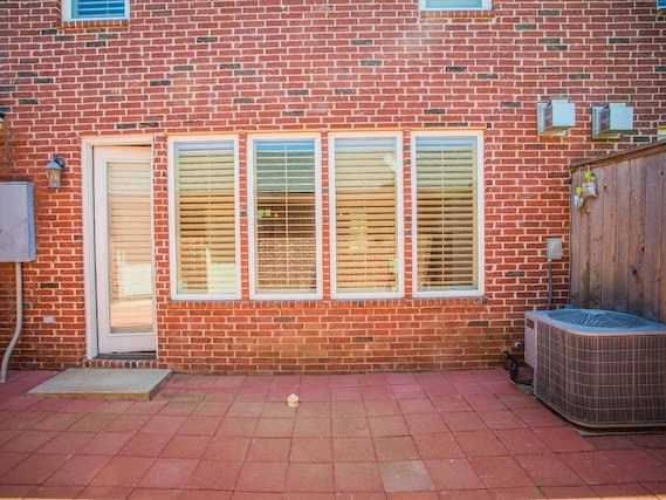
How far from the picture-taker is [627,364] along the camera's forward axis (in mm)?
3165

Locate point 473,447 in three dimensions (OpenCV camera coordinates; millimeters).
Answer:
(1071, 1515, 2938)

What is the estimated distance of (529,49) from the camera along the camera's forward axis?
4473mm

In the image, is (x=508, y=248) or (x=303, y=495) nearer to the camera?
(x=303, y=495)

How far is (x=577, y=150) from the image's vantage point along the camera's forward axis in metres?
4.53

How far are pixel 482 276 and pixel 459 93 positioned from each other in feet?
7.07

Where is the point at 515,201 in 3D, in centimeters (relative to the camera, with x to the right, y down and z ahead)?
(213, -56, 450)

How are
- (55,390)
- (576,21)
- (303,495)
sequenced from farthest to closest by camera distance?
(576,21)
(55,390)
(303,495)

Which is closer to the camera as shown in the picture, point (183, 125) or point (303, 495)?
point (303, 495)

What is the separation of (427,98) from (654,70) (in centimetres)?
268

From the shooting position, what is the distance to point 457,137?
15.0 ft

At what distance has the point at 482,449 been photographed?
115 inches

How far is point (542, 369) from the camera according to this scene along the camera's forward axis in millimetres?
3630

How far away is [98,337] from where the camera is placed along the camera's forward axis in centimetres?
464

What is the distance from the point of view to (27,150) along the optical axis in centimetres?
433

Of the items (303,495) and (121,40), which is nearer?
(303,495)

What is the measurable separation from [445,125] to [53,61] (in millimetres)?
4652

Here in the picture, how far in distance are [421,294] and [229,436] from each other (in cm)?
259

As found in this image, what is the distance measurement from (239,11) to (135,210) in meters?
2.71

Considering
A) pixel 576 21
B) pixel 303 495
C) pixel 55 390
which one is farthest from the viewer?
pixel 576 21

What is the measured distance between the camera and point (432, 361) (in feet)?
14.6

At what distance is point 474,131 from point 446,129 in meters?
0.35

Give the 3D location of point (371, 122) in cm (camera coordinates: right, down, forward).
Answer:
(44, -148, 439)
